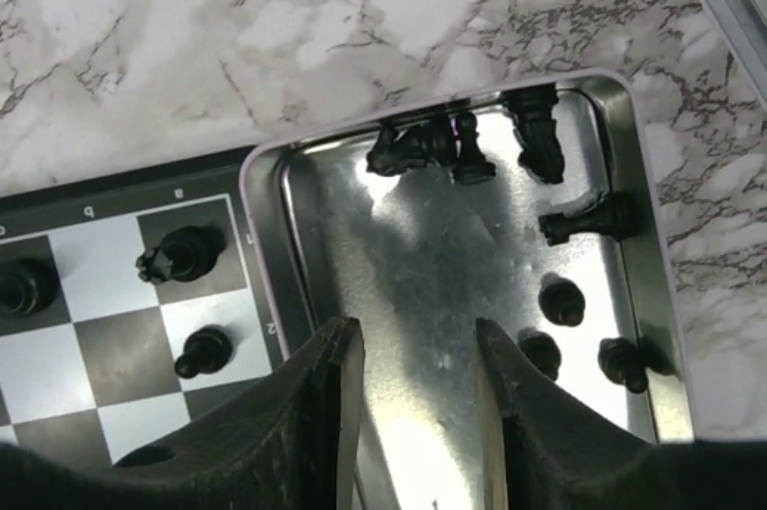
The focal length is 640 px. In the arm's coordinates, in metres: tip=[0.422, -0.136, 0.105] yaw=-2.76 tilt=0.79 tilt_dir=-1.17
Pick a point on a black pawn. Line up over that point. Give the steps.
Black pawn: at (611, 218)
Where the gripper would land: (430, 285)
Offset right in the image ≈ 0.061 m
Offset up in the image ≈ 0.024 m
Image right, in the arm's axes = (cos(yaw), sin(yaw)) = (cos(-2.76), sin(-2.76)) = (-0.928, -0.372)
Image up, in the arm's axes = (-sin(yaw), cos(yaw)) = (0.372, -0.928)
Move = offset right · image right + offset up · image up = 0.061 · (-0.928, -0.372) + 0.024 · (0.372, -0.928) = (-0.048, -0.045) m
New position = tip + move = (0.422, -0.136) + (-0.048, -0.045) = (0.374, -0.181) m
Length of the move = √((-0.048)² + (-0.045)²) = 0.066 m
Lined up already (within 0.02 m)? 0.066 ≥ 0.02, so no
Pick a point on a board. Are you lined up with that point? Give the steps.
Board: at (55, 381)
Where the gripper would land: (430, 285)
Offset right in the image ≈ -0.132 m
Offset up in the image ≈ -0.032 m
Image right, in the arm's axes = (cos(yaw), sin(yaw)) = (cos(-2.76), sin(-2.76)) = (-0.928, -0.372)
Image up, in the arm's axes = (-sin(yaw), cos(yaw)) = (0.372, -0.928)
Move = offset right · image right + offset up · image up = -0.132 · (-0.928, -0.372) + (-0.032) · (0.372, -0.928) = (0.111, 0.079) m
New position = tip + move = (0.422, -0.136) + (0.111, 0.079) = (0.533, -0.057) m
Length of the move = √(0.111² + 0.079²) = 0.136 m
Lined up (within 0.02 m)? 0.136 ≥ 0.02, so no
